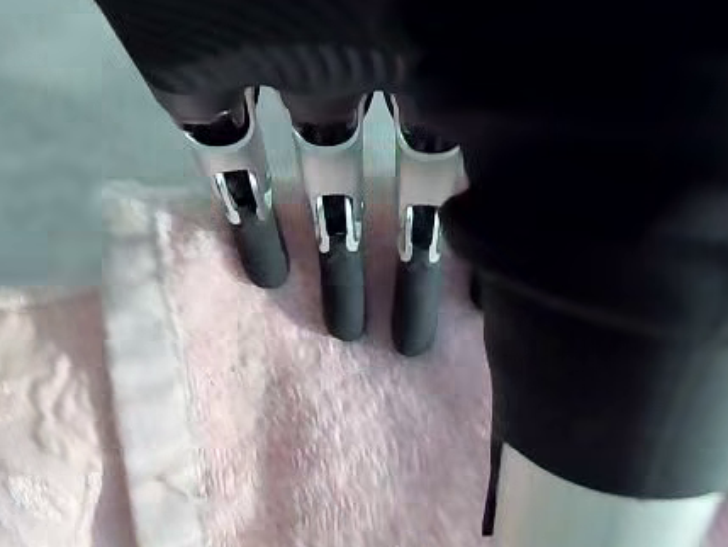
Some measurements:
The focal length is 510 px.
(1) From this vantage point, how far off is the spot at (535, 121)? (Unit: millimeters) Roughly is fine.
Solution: 51 millimeters
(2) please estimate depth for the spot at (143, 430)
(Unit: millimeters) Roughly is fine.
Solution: 146 millimeters
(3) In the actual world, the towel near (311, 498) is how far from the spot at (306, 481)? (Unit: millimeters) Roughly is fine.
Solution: 4 millimeters
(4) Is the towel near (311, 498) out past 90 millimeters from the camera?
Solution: yes
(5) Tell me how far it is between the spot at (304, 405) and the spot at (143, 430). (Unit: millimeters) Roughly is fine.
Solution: 43 millimeters
